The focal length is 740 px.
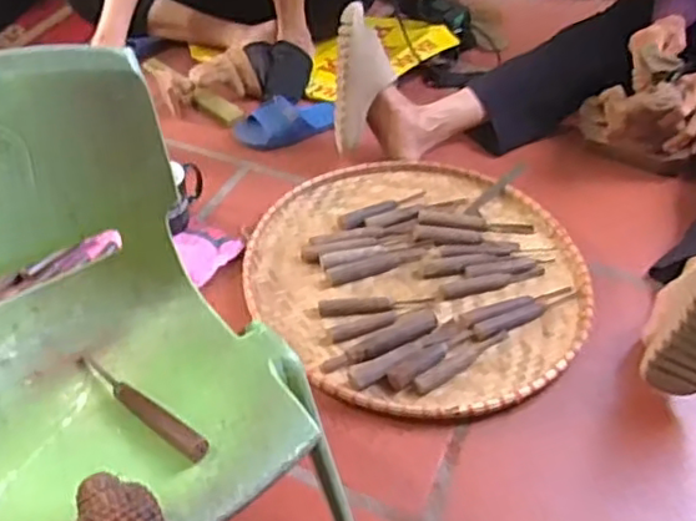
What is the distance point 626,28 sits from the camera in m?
1.23

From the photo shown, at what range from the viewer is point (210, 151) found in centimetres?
126.4

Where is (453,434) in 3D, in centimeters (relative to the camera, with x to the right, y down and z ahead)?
(12.7, 21.0, 89.8)

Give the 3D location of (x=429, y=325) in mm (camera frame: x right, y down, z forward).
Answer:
(111, 89, 1007)

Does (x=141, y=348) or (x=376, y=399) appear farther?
(x=376, y=399)

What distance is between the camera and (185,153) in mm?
1253

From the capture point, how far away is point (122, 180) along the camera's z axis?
26.43 inches

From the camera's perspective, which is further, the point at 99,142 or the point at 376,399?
the point at 376,399

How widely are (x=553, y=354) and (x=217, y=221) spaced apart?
546 mm

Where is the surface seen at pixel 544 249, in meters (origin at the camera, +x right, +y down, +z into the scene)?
(0.302, -0.016, 1.143)

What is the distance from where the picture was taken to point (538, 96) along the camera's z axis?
1319mm

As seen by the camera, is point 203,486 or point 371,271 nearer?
point 203,486

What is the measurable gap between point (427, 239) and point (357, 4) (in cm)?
37.3

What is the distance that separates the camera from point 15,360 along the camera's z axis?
2.257 feet

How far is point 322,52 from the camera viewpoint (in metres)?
1.48

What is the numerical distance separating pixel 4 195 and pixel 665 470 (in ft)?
2.55

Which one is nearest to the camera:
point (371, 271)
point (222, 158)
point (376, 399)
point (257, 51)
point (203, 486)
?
point (203, 486)

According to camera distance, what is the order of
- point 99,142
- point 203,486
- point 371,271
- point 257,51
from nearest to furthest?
point 203,486
point 99,142
point 371,271
point 257,51

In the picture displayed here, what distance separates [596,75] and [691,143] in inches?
7.87

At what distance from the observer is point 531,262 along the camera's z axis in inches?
43.72

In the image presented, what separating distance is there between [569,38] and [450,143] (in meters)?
0.27

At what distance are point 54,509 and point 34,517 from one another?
0.049ft

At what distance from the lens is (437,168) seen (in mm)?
1250
